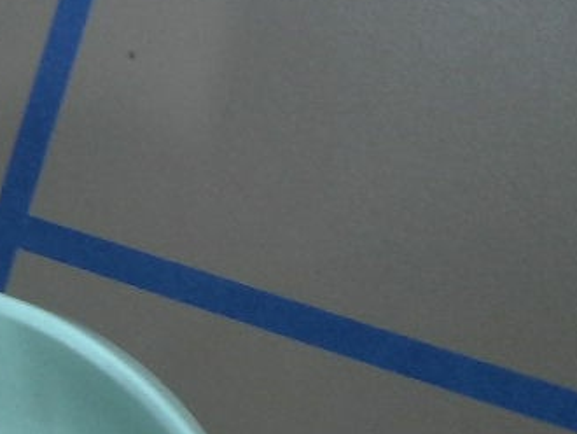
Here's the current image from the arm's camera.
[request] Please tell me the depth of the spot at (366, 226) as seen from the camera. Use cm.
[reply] ~21.9 cm
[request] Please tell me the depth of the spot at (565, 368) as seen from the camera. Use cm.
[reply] ~21.7 cm
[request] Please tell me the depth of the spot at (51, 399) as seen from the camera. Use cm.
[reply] ~19.0 cm
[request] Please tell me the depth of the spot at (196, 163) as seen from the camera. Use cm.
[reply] ~22.1 cm
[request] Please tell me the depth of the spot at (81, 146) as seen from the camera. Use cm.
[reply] ~22.2 cm
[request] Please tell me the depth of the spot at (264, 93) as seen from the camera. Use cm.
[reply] ~22.1 cm
